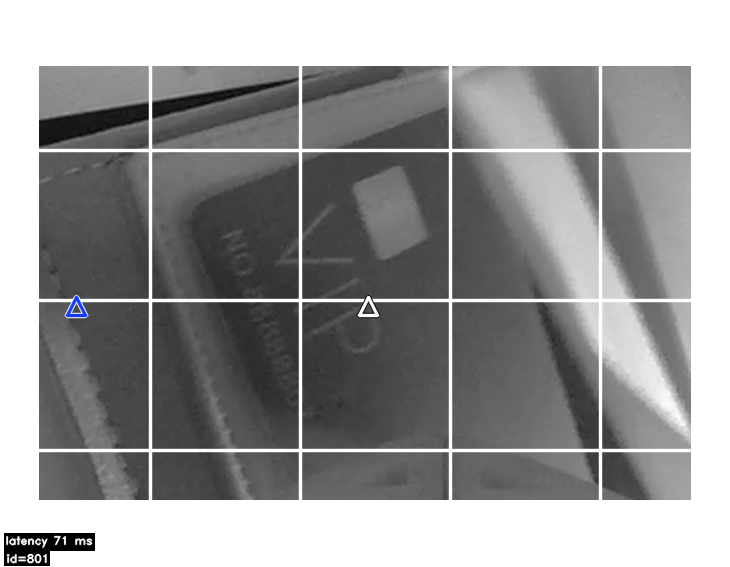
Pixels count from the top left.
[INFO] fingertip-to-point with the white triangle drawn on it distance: 0.9 inches
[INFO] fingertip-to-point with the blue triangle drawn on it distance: 1.8 inches
